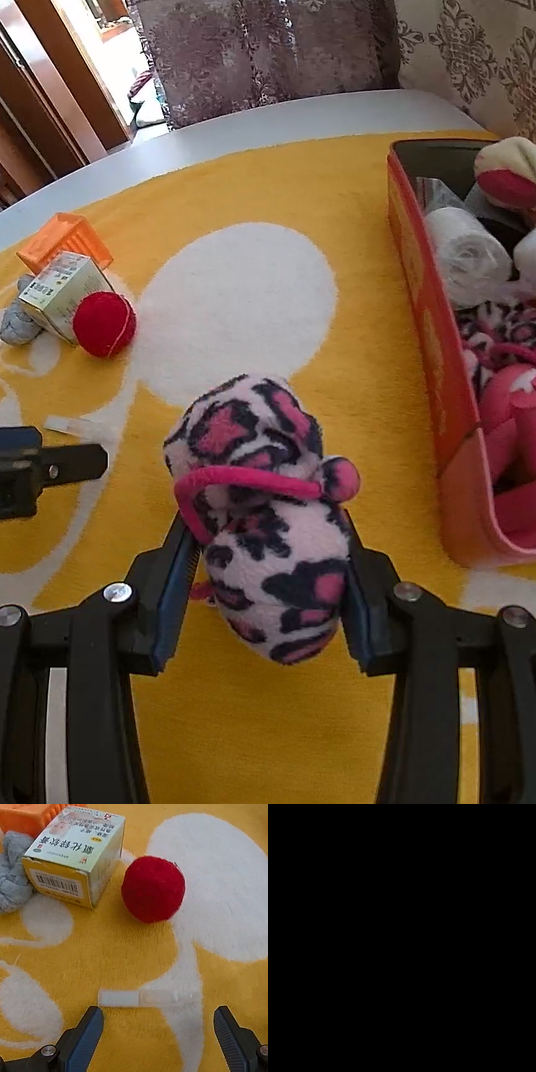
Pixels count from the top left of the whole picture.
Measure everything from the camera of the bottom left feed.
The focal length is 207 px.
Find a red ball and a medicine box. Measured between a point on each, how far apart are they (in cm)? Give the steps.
Red ball: pixel (153, 888), depth ≈ 11.0 cm
Medicine box: pixel (76, 856), depth ≈ 9.2 cm
Gap in the image plane ≈ 4.2 cm
Depth gap = 11.0 - 9.2 = 1.8 cm
Straight-line distance = sqrt(gap in the image plane^2 + depth gap^2) = sqrt(4.2^2 + 1.8^2) = 4.6 cm
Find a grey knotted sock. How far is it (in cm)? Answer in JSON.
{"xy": [6, 883], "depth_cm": 9.7}
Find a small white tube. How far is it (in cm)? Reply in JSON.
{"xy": [138, 997], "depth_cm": 12.7}
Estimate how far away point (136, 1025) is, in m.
0.123
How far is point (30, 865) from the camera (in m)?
0.091
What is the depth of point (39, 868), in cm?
9.3
